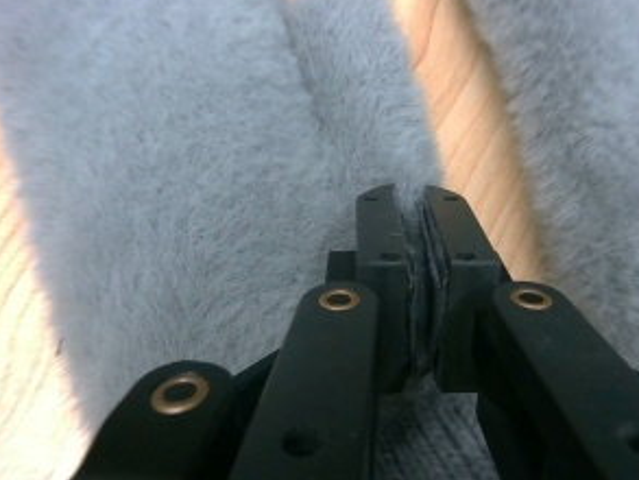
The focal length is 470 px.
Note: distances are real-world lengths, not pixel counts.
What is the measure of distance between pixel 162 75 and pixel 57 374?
0.266 ft

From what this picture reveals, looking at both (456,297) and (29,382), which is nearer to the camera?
(456,297)

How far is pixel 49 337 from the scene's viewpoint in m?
0.121

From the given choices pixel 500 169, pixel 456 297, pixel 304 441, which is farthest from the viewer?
pixel 500 169

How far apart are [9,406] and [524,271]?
5.09 inches

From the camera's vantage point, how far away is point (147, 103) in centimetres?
13.1

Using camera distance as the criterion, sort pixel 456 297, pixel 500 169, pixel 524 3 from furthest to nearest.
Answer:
pixel 500 169 → pixel 524 3 → pixel 456 297

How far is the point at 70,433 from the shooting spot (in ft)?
0.380

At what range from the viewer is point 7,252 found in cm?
13.1

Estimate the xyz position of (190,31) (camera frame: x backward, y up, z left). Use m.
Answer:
(-0.141, 0.061, 0.037)

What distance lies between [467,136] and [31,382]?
0.431 feet

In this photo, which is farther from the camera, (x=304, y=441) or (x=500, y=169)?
(x=500, y=169)

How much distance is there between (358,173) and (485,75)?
6.2 cm

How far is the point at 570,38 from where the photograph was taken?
112 mm

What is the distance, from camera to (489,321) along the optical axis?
0.072 meters

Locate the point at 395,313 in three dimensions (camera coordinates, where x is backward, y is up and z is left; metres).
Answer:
(-0.083, -0.013, -0.014)

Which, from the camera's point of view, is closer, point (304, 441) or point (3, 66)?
point (304, 441)

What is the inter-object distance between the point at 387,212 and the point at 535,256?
2.00 inches

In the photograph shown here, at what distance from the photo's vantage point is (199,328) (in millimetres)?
104

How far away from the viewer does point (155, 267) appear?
0.360 ft

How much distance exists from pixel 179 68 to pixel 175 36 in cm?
1.3

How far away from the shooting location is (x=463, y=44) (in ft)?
0.490

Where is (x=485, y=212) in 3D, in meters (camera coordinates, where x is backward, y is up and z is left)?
(-0.129, 0.008, -0.047)
